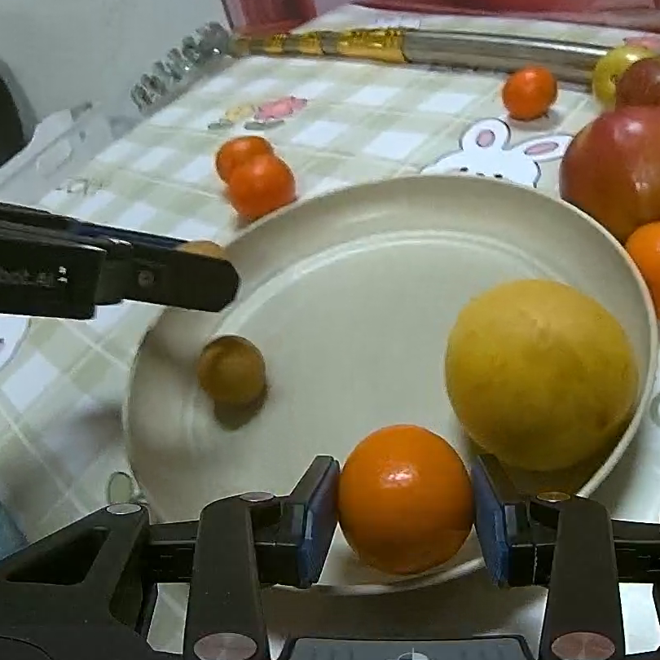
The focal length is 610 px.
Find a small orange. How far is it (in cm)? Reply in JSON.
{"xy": [403, 484], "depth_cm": 12.5}
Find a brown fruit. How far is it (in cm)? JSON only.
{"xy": [635, 168], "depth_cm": 22.8}
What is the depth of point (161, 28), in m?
1.24
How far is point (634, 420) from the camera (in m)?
0.17
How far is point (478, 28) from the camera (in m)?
0.52
